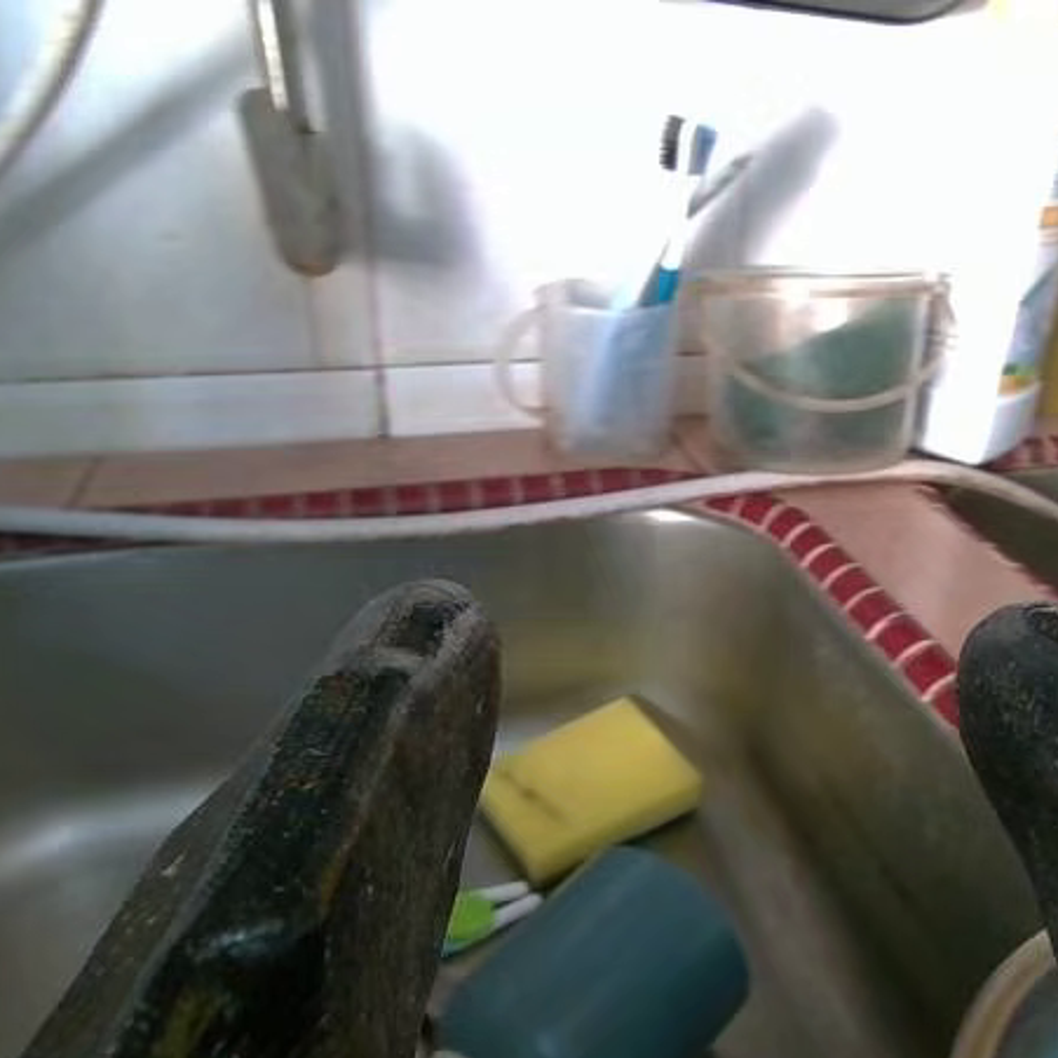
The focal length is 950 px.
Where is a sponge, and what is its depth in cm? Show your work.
Pixel: (604, 780)
Opposite edges: (499, 832), (671, 746)
Apparent size = √((671 - 499)² + (832 - 746)²) = 192 px
True size ≈ 9.1 cm
Distance from the camera = focal length · true size / apparent size = 950 · 9.1 / 192 = 45.0 cm
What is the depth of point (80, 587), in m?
0.38
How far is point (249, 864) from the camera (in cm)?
5.9
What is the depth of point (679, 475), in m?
0.46
